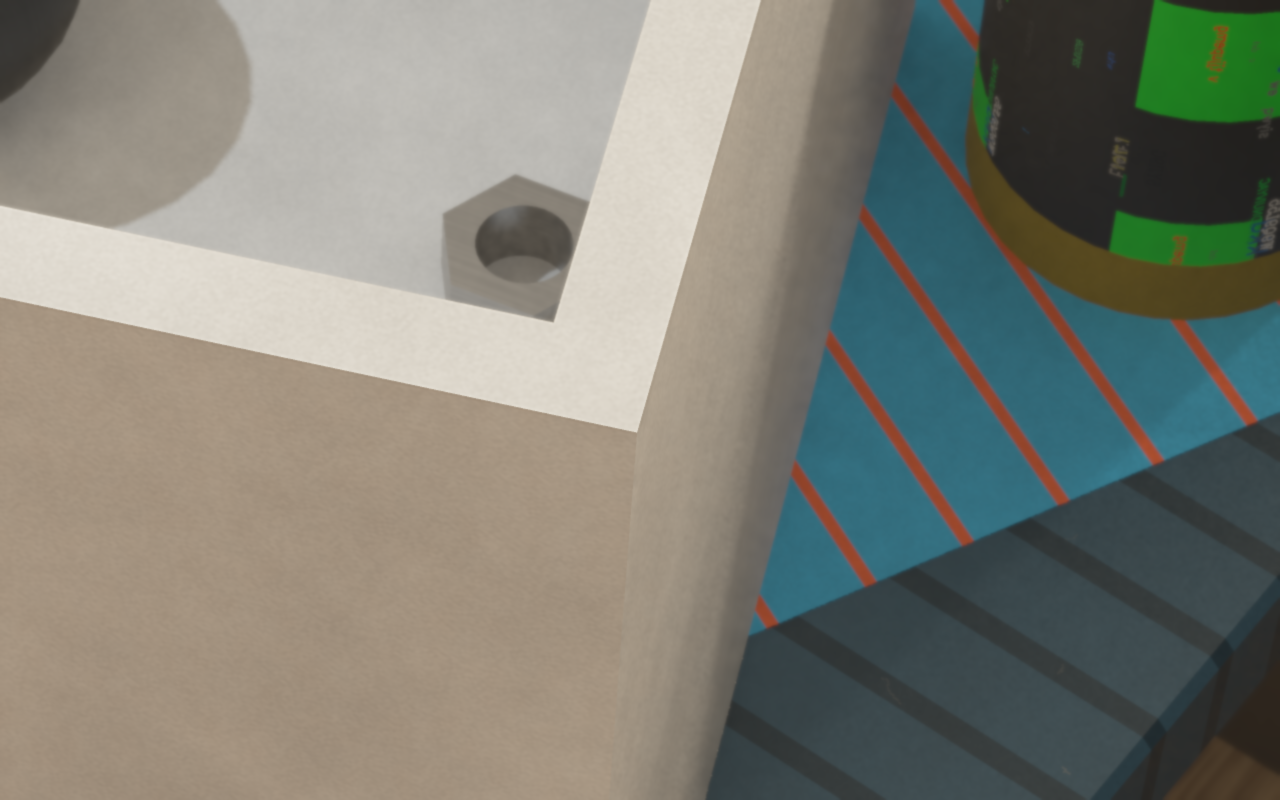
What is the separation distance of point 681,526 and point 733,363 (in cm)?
3.5

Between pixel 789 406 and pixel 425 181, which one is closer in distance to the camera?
pixel 789 406

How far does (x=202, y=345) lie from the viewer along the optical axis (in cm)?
68.4

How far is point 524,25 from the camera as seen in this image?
0.997m

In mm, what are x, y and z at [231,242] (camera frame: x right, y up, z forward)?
(-68, 26, 966)

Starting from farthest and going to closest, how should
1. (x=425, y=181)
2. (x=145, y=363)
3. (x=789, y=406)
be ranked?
1. (x=425, y=181)
2. (x=789, y=406)
3. (x=145, y=363)

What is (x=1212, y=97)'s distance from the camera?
922mm

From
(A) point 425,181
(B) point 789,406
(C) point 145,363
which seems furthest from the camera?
(A) point 425,181

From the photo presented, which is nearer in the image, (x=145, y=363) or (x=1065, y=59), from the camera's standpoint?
(x=145, y=363)

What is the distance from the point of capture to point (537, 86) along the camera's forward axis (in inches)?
38.94

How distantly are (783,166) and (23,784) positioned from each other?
136mm

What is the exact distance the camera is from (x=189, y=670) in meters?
0.741

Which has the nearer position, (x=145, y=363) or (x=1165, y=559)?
(x=145, y=363)

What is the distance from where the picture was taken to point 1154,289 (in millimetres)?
963

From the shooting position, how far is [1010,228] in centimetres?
97.2

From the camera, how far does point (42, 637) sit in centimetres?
74.2

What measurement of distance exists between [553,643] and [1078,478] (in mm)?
247

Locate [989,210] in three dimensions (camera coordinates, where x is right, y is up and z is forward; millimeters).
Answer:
(59, 32, 977)

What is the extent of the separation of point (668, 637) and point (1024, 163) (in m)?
0.200

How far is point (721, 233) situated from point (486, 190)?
9.02 inches

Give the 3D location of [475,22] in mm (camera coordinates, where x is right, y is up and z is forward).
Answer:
(-28, 65, 997)

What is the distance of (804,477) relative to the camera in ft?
3.105

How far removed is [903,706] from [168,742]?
19.5 cm
